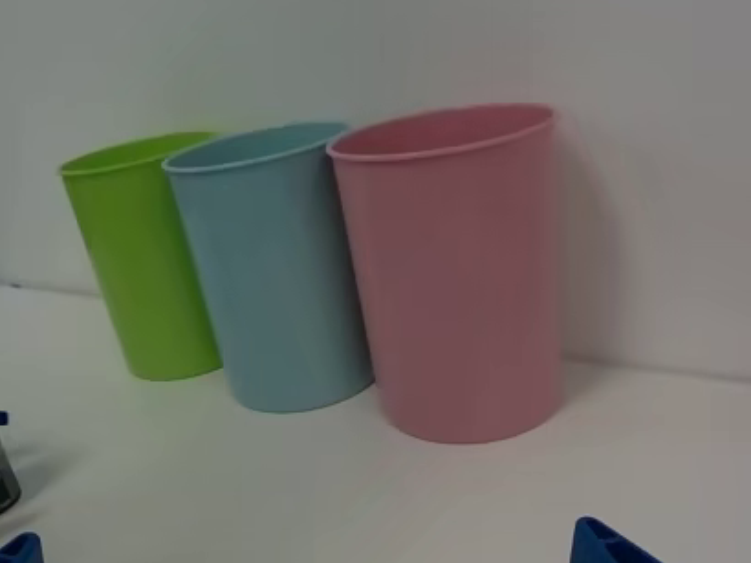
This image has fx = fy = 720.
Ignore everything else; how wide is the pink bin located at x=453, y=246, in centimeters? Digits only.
13.4
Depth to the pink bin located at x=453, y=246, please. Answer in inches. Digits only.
17.6
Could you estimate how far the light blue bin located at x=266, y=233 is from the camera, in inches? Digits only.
21.0
